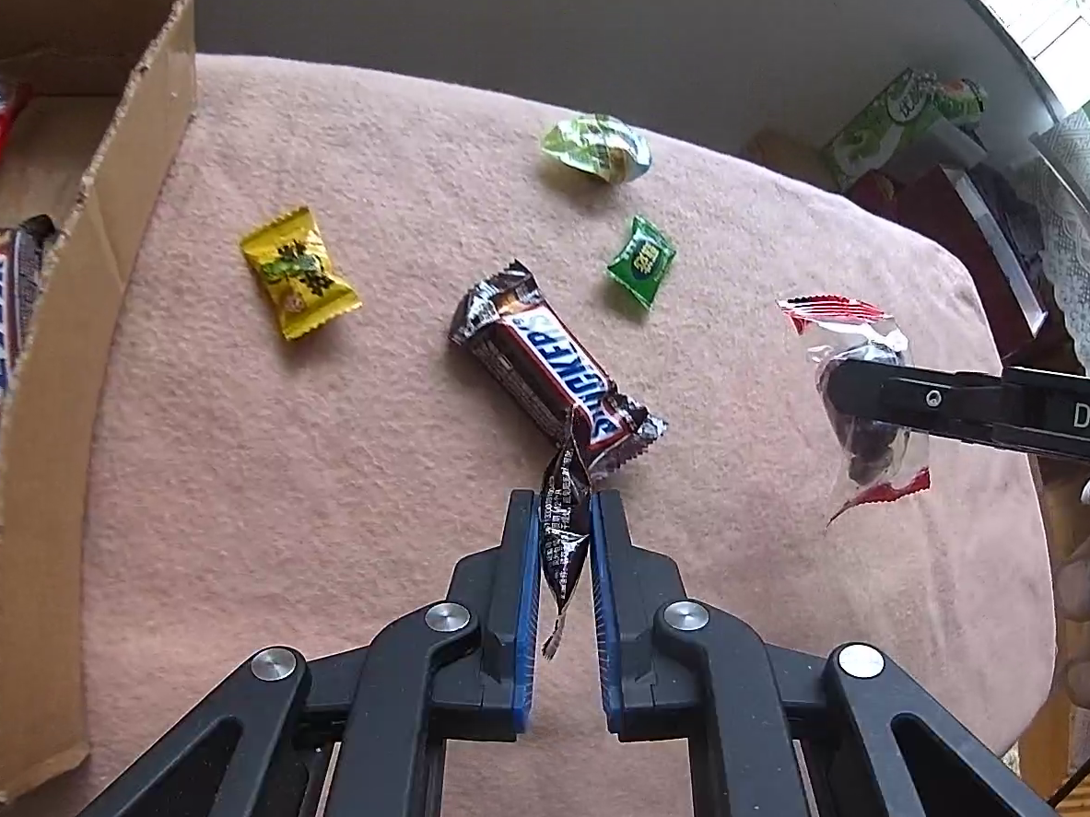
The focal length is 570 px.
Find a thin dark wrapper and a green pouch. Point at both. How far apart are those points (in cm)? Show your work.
Thin dark wrapper: at (563, 532), depth ≈ 11.7 cm
Green pouch: at (597, 147), depth ≈ 24.3 cm
Gap across the image ≈ 13.4 cm
Depth gap = 24.3 - 11.7 = 12.6 cm
Total distance = sqrt(gap across the image^2 + depth gap^2) = sqrt(13.4^2 + 12.6^2) = 18.4 cm
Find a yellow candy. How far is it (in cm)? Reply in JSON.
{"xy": [298, 274], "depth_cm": 17.0}
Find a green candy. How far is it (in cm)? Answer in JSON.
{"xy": [643, 261], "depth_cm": 23.9}
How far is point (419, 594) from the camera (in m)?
0.16
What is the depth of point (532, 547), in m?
0.10
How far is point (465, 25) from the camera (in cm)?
62.0
